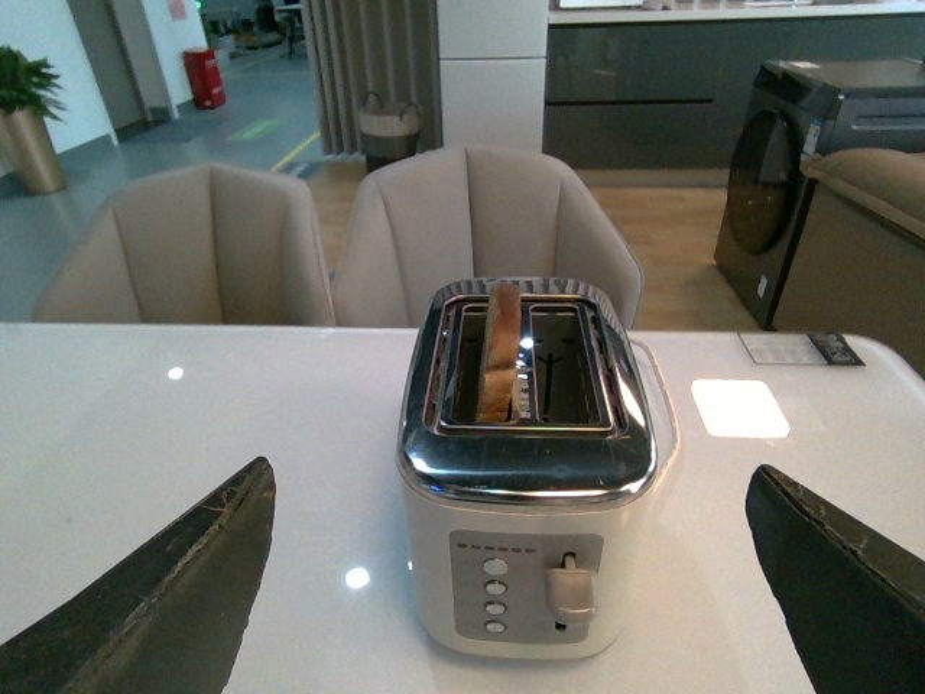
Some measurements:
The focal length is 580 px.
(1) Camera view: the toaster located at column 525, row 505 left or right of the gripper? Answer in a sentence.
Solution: With the gripper as reference, the toaster located at column 525, row 505 sits to the right.
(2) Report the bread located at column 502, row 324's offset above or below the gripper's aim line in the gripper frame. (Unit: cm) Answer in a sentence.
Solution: The gripper's vertical error to the bread located at column 502, row 324, expressed in its own frame, is 10.5 cm down.
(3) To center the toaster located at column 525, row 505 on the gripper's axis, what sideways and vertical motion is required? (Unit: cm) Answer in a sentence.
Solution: To line the gripper up with the toaster located at column 525, row 505 in its own frame, it should move 2.4 cm to the right and 14.8 cm down.
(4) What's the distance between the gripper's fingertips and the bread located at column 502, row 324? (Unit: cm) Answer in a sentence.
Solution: From the end effector fingertips to the bread located at column 502, row 324 it is 28.6 cm.
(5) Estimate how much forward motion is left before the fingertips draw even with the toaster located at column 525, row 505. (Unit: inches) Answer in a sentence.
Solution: Along where the gripper points, the separation between its tips and the toaster located at column 525, row 505 is 5.7 in.
